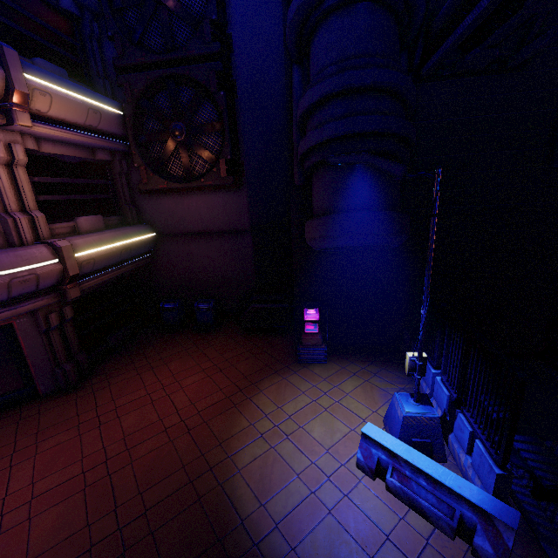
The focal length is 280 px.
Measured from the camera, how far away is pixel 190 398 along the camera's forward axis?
8.21 m

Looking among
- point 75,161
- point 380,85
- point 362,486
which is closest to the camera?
point 362,486

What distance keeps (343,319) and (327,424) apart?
12.5 feet

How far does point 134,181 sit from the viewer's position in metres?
12.1

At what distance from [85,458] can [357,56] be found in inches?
436

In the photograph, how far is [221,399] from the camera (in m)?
8.06

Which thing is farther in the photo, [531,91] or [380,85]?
[531,91]

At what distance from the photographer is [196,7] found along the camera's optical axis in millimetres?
9539

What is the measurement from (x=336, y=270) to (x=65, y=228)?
9180mm

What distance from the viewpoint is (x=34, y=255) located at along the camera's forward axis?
289 inches

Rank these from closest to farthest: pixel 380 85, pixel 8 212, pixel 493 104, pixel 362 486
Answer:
1. pixel 362 486
2. pixel 380 85
3. pixel 8 212
4. pixel 493 104

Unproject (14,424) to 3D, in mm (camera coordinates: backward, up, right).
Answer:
(-7660, -3986, -7265)

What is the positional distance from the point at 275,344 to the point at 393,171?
777cm

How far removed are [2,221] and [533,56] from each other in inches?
584

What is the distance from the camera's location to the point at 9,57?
6.59 m

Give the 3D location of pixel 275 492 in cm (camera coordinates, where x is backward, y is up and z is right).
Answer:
(-548, -418, -8)

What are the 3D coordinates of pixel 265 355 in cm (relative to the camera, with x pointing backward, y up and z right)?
(-1013, -277, -49)

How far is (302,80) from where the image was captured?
820 centimetres

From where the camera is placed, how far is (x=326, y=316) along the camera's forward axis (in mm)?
9266

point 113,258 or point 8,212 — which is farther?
point 113,258

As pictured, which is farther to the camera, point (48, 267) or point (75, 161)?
point (75, 161)

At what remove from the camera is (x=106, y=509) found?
5.36 metres

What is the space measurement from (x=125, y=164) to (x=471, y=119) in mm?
12497
